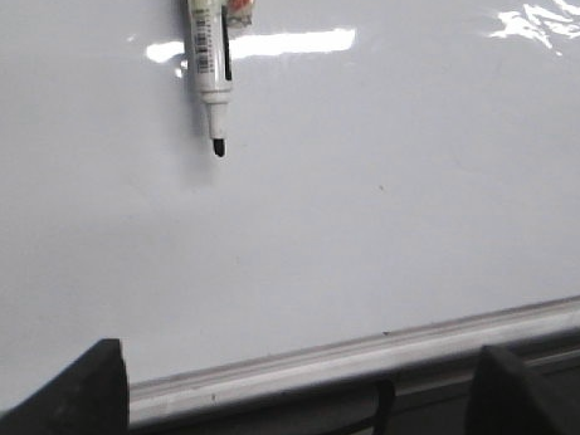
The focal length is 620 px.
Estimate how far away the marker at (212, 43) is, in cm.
24.1
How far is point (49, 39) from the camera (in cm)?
24.7
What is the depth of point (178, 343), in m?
0.287
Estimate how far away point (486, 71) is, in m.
0.302
